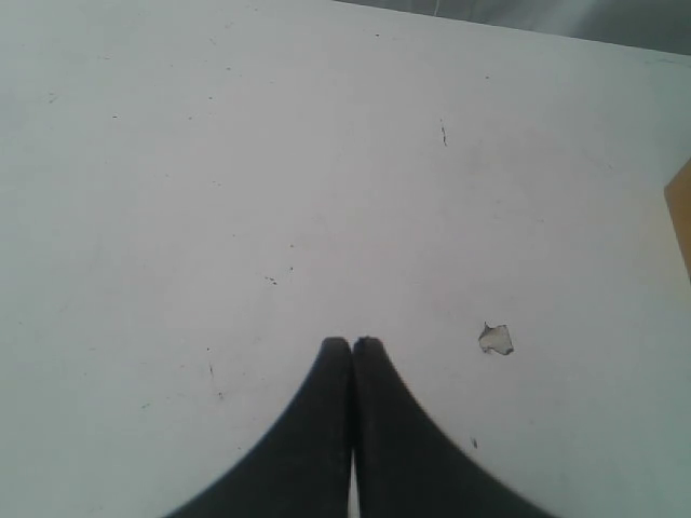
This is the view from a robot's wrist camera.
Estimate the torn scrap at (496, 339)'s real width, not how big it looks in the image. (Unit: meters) 0.019 m
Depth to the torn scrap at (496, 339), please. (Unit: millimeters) 306 mm
